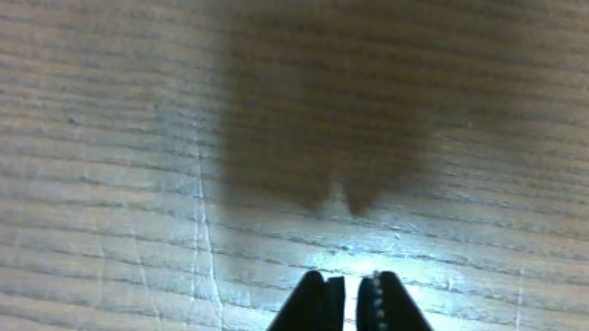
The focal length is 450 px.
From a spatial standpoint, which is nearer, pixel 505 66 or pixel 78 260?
pixel 505 66

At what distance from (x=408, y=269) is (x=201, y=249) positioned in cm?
5.6

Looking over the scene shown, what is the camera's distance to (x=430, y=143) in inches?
4.36

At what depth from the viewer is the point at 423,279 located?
120mm

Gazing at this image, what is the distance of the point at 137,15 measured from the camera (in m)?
0.111

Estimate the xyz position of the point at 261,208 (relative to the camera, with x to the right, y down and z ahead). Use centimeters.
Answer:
(-0.8, 1.1, 11.9)

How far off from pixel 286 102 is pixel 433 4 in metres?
0.043

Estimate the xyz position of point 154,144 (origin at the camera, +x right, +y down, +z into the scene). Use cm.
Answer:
(-3.5, -0.5, 11.8)

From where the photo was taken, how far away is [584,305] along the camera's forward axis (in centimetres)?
11.7

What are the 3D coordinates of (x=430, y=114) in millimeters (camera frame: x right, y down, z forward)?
(34, -13, 109)

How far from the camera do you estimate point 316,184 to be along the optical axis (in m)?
0.116

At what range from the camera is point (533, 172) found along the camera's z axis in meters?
0.110

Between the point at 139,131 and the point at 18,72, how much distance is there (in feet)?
0.106

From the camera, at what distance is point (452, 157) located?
0.364ft

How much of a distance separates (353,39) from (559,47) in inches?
2.02

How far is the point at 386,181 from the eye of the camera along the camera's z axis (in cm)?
11.4

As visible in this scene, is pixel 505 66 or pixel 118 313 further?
pixel 118 313

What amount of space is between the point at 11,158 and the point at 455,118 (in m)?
0.114

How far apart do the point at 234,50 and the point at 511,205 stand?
3.22 inches

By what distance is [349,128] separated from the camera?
11.2 cm
